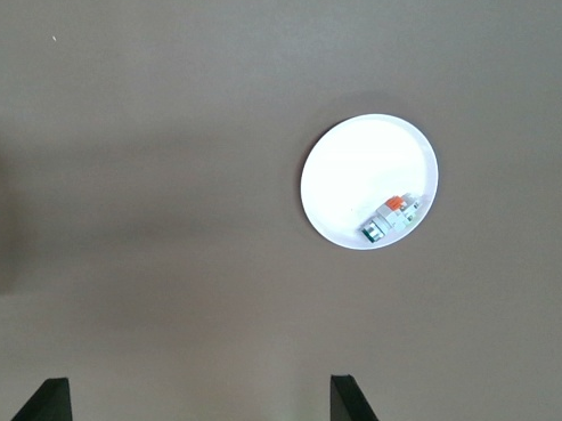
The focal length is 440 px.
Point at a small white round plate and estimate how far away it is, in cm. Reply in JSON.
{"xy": [372, 159], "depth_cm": 59.2}
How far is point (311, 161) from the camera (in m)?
0.586
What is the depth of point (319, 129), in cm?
58.3
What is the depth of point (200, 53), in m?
0.551
